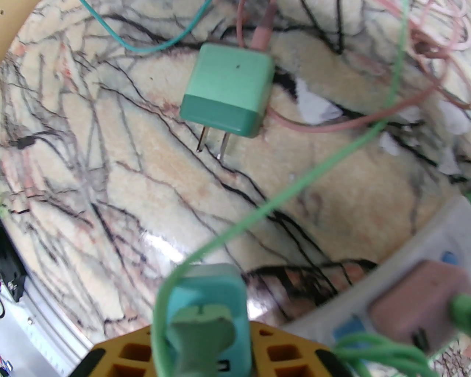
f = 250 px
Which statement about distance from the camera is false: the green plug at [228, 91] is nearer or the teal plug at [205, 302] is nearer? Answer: the green plug is nearer
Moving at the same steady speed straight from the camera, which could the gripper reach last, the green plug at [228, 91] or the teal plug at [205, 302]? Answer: the green plug
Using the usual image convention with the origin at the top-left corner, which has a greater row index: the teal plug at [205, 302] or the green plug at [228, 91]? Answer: the teal plug
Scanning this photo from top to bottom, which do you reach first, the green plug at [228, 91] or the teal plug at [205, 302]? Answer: the green plug
